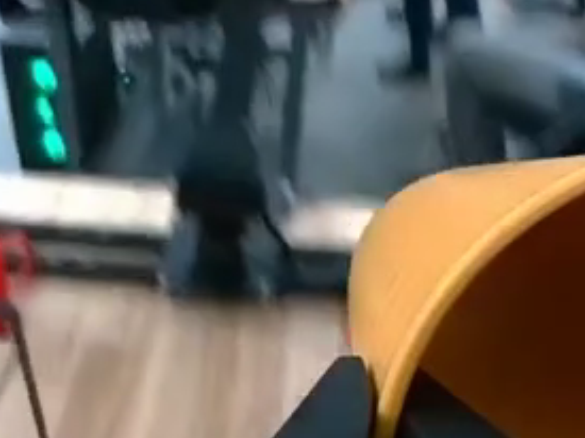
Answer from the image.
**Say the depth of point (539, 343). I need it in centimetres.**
Roughly 15.1 centimetres.

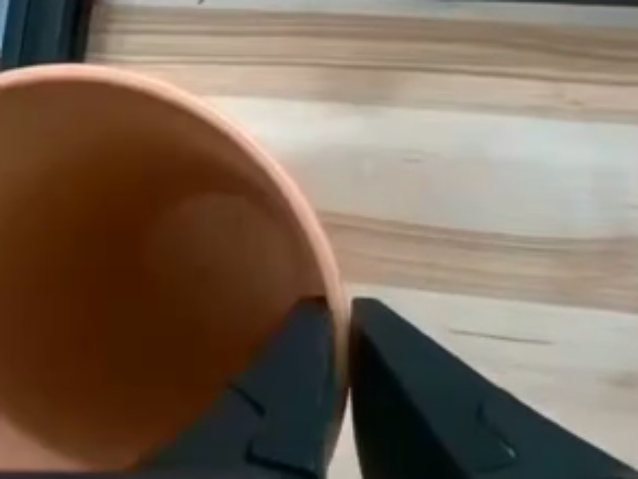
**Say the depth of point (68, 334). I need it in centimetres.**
Roughly 14.7 centimetres.

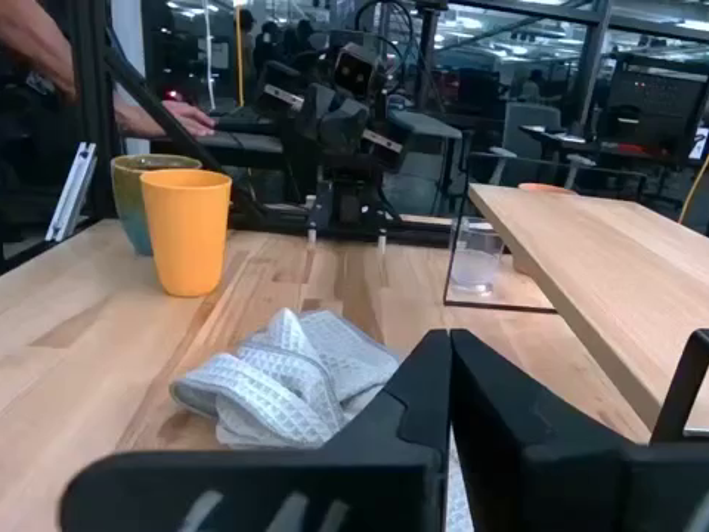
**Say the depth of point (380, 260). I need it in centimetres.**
Roughly 70.2 centimetres.

